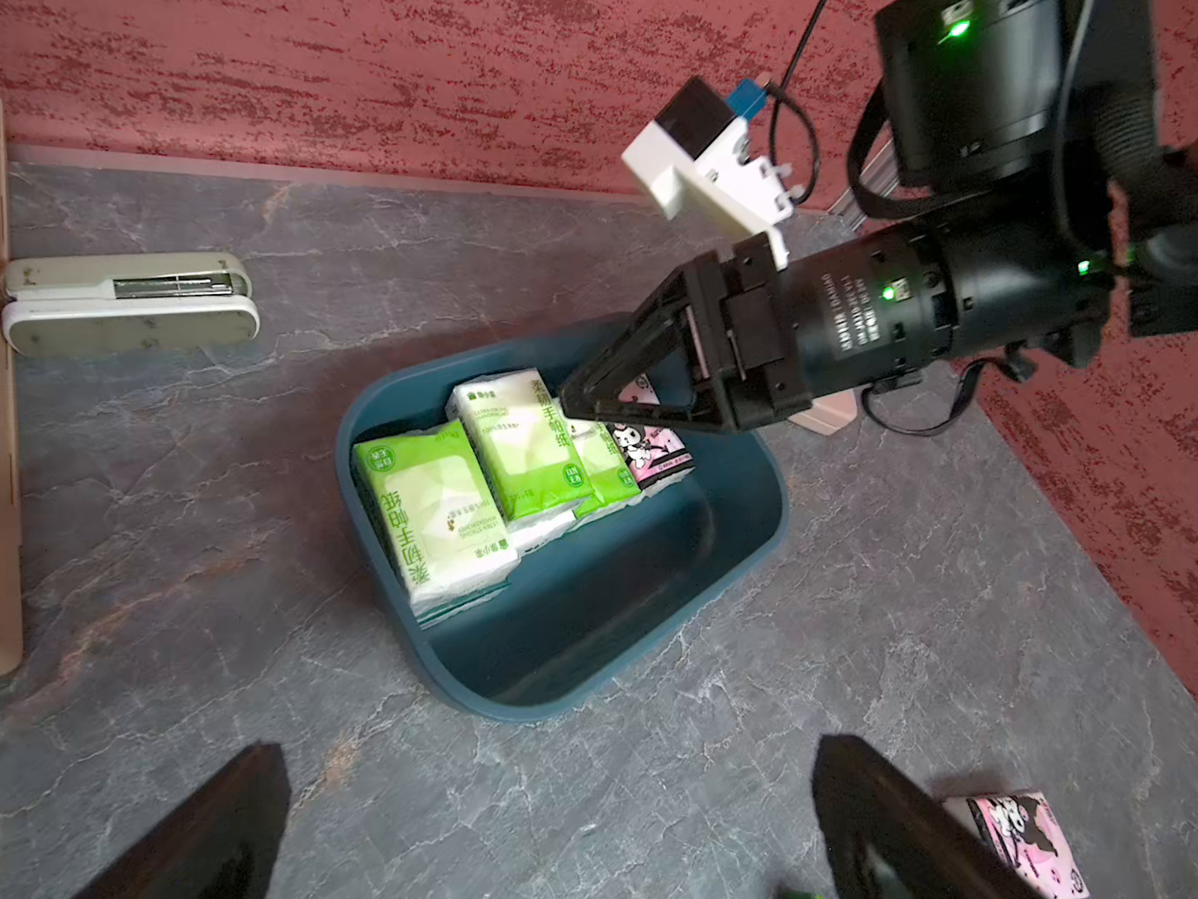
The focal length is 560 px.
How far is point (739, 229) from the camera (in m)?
0.251
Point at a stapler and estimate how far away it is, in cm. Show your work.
Position in the image: (130, 304)
Endpoints: (127, 254), (132, 350)
Span in the image = √((132 - 127)² + (350 - 254)²) = 96 px
Actual span ≈ 4.6 cm
Depth = focal length × actual span / span in the image = 560 × 4.6 / 96 = 26.8 cm
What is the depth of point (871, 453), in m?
0.508
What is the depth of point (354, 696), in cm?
25.7
